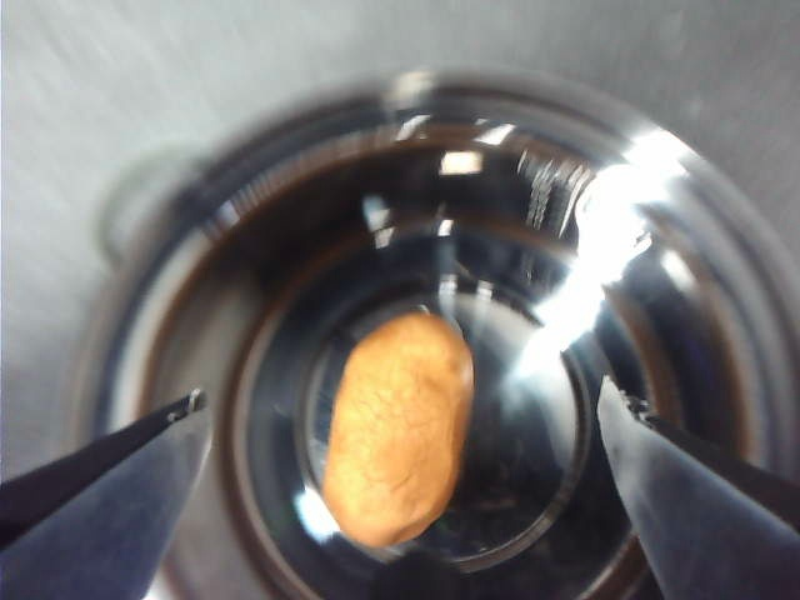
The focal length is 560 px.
Q: How far into the scene is the steamer, counting from the camera?
1. 417 mm 2. 268 mm
A: 2.
Q: Please find the distance between the potato and the gripper's fingertips.
1. 68 mm 2. 36 mm
A: 1.
Q: how much sideways and how much vertical for the gripper to target the steamer
1. right 55 mm, up 87 mm 2. left 55 mm, up 87 mm 3. left 55 mm, down 87 mm 4. right 55 mm, down 87 mm
A: 4.
